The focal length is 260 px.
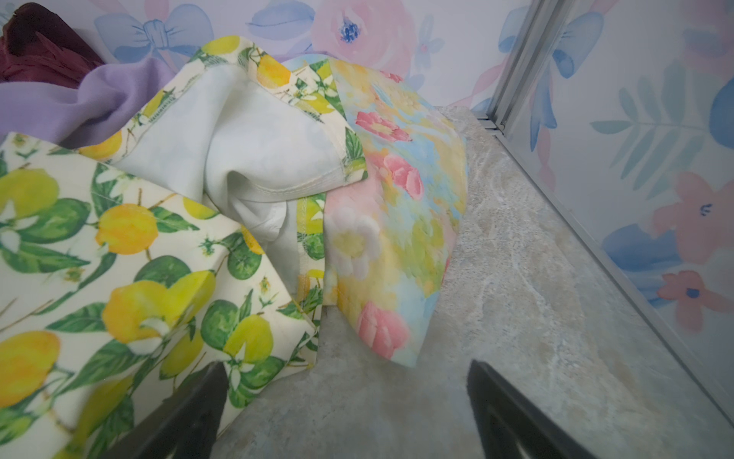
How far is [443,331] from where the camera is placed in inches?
6.95

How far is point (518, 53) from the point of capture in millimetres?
366

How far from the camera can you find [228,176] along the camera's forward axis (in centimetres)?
13.3

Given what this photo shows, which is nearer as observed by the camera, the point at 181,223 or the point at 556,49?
the point at 181,223

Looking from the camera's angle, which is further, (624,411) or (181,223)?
(624,411)

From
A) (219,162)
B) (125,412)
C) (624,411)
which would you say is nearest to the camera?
(125,412)

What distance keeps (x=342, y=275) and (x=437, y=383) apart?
0.280ft

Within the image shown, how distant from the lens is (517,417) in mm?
69

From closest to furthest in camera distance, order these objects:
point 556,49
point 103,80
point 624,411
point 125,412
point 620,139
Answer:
point 125,412 → point 624,411 → point 103,80 → point 620,139 → point 556,49

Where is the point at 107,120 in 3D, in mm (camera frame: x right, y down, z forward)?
(-179, -76, 191)

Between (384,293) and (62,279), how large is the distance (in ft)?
0.461

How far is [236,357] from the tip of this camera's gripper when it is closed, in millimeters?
66

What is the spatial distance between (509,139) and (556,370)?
1.199 ft

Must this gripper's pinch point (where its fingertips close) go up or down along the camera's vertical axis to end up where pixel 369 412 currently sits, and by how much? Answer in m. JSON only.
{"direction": "down", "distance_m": 0.048}

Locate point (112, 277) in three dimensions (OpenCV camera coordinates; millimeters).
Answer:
(-94, 18, 103)

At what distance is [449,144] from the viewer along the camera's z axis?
24.2cm

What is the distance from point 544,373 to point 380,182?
0.155 meters

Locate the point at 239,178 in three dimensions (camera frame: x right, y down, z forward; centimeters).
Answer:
(-5.7, -2.5, 13.5)

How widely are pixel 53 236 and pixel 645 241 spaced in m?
0.439

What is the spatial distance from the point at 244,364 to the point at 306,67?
0.165 metres

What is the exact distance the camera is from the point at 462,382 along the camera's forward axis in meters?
0.157

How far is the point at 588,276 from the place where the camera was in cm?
21.1

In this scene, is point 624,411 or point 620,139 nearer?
point 624,411

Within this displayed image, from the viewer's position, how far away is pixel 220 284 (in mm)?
128

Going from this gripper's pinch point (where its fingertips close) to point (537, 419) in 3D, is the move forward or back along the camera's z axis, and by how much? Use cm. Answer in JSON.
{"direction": "back", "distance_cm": 3.0}

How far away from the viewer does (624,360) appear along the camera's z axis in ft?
0.558

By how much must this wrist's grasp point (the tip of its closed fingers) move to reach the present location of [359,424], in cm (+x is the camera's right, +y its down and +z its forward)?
(0.8, 5.1, 4.8)
